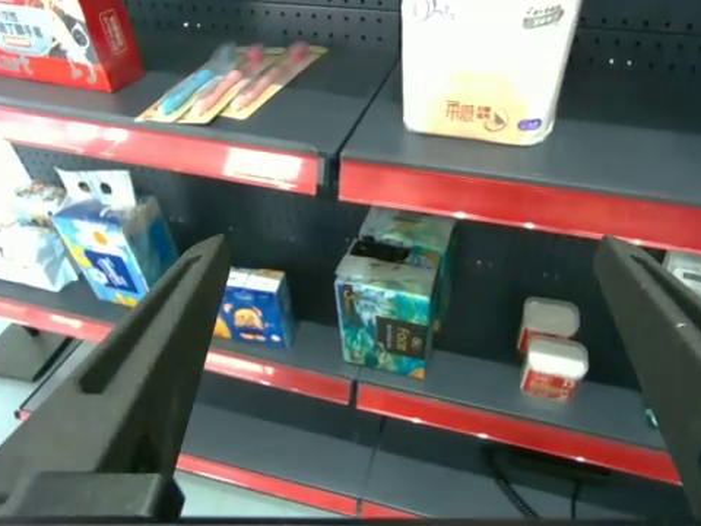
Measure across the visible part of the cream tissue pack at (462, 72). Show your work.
Real size ≈ 15.1 cm
Edge pixels: (403, 72), (562, 72)
Size in the image = 562 - 403 = 159 px
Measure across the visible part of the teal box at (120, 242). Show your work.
Real size ≈ 15.9 cm
Edge pixels: (80, 267), (163, 217)
Size in the image = √((163 - 80)² + (267 - 217)²) = 97 px
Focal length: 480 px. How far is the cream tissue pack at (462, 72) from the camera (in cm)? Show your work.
Distance from the camera = focal length × real size / size in the image = 480 × 15.1 / 159 = 45.6 cm
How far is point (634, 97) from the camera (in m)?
0.574
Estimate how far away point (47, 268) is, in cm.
82.1
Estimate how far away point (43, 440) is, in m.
0.072
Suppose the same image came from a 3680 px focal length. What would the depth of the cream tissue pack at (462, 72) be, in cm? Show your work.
Distance from the camera = focal length × real size / size in the image = 3680 × 15.1 / 159 = 349.5 cm
